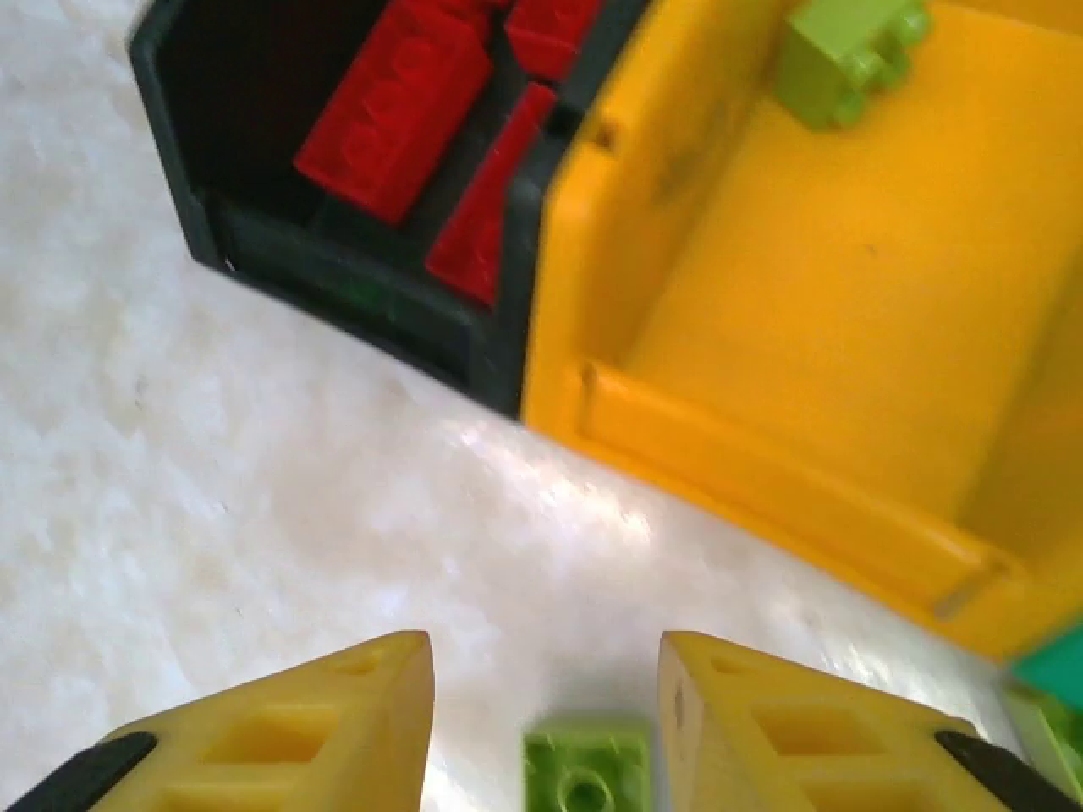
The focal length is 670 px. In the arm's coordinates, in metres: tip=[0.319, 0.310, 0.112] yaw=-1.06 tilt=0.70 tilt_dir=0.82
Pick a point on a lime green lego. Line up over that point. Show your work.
Lime green lego: at (843, 46)
Spot straight below the gripper: (631, 609)
Error right in the picture ≈ 0.063 m
Error up in the picture ≈ 0.140 m
Picture right, in the arm's axes = (cos(yaw), sin(yaw)) = (cos(-1.06), sin(-1.06)) = (0.489, -0.872)
Picture up, in the arm's axes = (-sin(yaw), cos(yaw)) = (0.872, 0.489)
Move = error right * picture right + error up * picture up = 0.063 * (0.489, -0.872) + 0.140 * (0.872, 0.489) = (0.153, 0.014) m
Target = tip + move = (0.319, 0.310) + (0.153, 0.014) = (0.472, 0.324) m
Length of the move = sqrt(0.153^2 + 0.014^2) = 0.154 m
Lined up already (within 0.02 m)? 0.154 >= 0.02, so no
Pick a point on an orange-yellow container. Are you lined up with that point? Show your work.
Orange-yellow container: at (814, 330)
Spot straight below the gripper: (631, 609)
Error right in the picture ≈ 0.054 m
Error up in the picture ≈ 0.076 m
Picture right, in the arm's axes = (cos(yaw), sin(yaw)) = (cos(-1.06), sin(-1.06)) = (0.489, -0.872)
Picture up, in the arm's axes = (-sin(yaw), cos(yaw)) = (0.872, 0.489)
Move = error right * picture right + error up * picture up = 0.054 * (0.489, -0.872) + 0.076 * (0.872, 0.489) = (0.093, -0.010) m
Target = tip + move = (0.319, 0.310) + (0.093, -0.010) = (0.412, 0.300) m
Length of the move = sqrt(0.093^2 + (-0.010)^2) = 0.094 m
Lined up (within 0.02 m)? 0.094 >= 0.02, so no
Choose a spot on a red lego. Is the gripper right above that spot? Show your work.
Red lego: at (374, 148)
Spot straight below the gripper: (631, 609)
Error right in the picture ≈ -0.070 m
Error up in the picture ≈ 0.135 m
Picture right, in the arm's axes = (cos(yaw), sin(yaw)) = (cos(-1.06), sin(-1.06)) = (0.489, -0.872)
Picture up, in the arm's axes = (-sin(yaw), cos(yaw)) = (0.872, 0.489)
Move = error right * picture right + error up * picture up = -0.070 * (0.489, -0.872) + 0.135 * (0.872, 0.489) = (0.083, 0.127) m
Target = tip + move = (0.319, 0.310) + (0.083, 0.127) = (0.402, 0.437) m
Length of the move = sqrt(0.083^2 + 0.127^2) = 0.152 m
Lined up (within 0.02 m)? 0.152 >= 0.02, so no
